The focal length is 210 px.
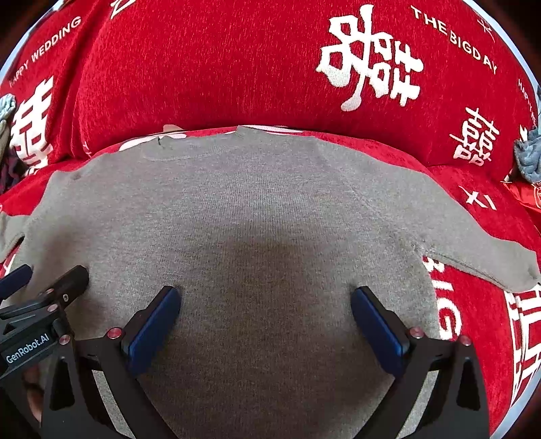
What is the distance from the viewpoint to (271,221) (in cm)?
14.8

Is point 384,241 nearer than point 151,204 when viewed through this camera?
Yes

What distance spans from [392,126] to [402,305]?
0.318m

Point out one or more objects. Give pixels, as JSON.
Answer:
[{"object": "grey-blue cloth", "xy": [527, 155]}]

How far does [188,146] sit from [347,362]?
0.913 ft

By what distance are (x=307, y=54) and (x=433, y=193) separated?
9.80 inches

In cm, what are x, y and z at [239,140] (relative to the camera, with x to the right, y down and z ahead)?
(-3.4, -11.6, 25.0)

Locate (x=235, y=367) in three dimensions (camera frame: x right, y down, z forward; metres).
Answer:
(-0.015, 0.066, 0.084)

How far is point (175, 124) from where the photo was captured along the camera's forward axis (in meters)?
0.311

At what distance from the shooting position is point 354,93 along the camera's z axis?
243 millimetres

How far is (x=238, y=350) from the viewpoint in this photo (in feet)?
0.295

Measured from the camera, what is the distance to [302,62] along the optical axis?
0.219m

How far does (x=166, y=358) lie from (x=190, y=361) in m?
0.014

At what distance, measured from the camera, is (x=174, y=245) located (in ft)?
0.434

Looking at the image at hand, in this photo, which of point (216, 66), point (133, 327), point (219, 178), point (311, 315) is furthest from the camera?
point (216, 66)

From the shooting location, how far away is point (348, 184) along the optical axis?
0.183 meters

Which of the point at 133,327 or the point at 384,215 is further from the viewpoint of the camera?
the point at 384,215

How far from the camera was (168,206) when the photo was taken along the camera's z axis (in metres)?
0.160
